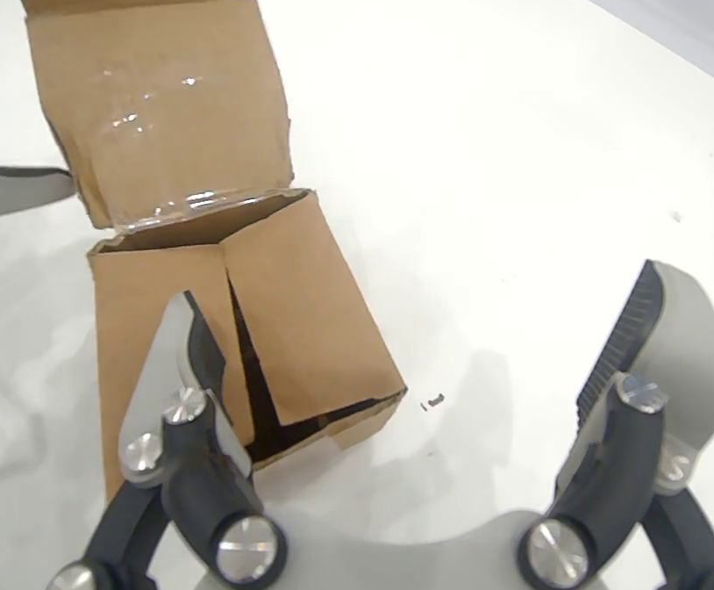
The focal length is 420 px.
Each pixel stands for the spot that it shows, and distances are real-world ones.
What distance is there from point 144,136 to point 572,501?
6.27 inches

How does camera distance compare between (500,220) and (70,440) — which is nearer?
(70,440)

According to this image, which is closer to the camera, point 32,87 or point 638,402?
point 638,402

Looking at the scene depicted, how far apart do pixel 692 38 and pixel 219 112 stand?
2.167m

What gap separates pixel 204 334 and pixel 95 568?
0.166 ft

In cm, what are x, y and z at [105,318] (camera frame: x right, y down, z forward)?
(-7.7, 0.7, 13.5)

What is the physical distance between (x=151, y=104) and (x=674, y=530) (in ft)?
0.599

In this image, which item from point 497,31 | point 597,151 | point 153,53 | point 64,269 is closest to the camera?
point 153,53

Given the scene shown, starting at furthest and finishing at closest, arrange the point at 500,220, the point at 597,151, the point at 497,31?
the point at 497,31
the point at 597,151
the point at 500,220

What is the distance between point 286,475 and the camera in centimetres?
18.6

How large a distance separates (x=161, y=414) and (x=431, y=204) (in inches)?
7.82

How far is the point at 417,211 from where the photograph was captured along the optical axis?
0.246 m

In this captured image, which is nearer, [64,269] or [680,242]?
[64,269]

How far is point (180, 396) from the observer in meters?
0.089

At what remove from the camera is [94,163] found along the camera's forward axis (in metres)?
0.142

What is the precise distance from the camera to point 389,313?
0.218 m

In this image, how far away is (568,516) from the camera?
2.52 inches

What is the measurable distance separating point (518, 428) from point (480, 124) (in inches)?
7.87

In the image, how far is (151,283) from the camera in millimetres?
142

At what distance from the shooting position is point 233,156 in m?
0.153

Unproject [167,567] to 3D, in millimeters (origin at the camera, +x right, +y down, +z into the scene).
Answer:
(-72, 104, 170)

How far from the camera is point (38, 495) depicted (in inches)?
6.96

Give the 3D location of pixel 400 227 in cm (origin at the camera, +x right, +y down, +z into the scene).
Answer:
(2.8, -4.0, 24.0)
